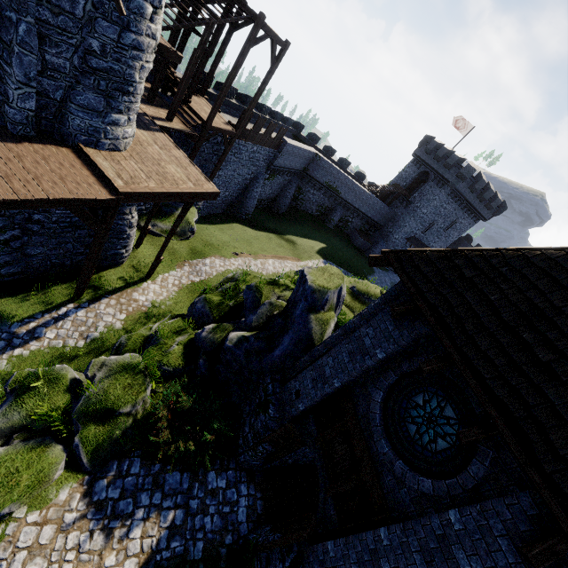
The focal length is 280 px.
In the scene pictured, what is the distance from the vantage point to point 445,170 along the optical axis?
1494 inches

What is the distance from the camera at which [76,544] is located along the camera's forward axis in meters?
6.29

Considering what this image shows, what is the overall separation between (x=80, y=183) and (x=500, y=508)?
12147mm

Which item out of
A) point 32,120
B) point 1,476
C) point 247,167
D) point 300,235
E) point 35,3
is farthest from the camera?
point 300,235

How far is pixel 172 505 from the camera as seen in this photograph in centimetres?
749

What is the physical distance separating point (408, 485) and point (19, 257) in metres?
14.3

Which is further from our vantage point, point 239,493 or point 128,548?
point 239,493

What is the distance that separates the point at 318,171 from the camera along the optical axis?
35.9 meters

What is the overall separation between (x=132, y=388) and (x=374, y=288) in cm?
1419

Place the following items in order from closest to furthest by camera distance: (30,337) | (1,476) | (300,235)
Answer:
(1,476) → (30,337) → (300,235)

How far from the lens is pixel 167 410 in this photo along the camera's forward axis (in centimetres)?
805

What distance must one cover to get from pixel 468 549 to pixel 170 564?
258 inches

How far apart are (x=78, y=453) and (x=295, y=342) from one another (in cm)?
656

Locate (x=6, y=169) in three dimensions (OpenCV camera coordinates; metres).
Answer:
(-7.13, -2.93, 7.30)

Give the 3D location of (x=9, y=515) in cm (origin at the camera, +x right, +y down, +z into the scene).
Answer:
(-584, 492, 604)

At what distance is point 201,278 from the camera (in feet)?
57.9

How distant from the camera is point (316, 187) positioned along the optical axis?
125 feet

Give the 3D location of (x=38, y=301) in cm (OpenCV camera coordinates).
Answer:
(-975, 69, 1128)

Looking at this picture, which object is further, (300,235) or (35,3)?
(300,235)

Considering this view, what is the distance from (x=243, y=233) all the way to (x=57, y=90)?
19.8m

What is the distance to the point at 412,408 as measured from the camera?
6.28m

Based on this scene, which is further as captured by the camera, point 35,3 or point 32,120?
point 32,120

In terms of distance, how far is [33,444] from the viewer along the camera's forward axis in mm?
7105
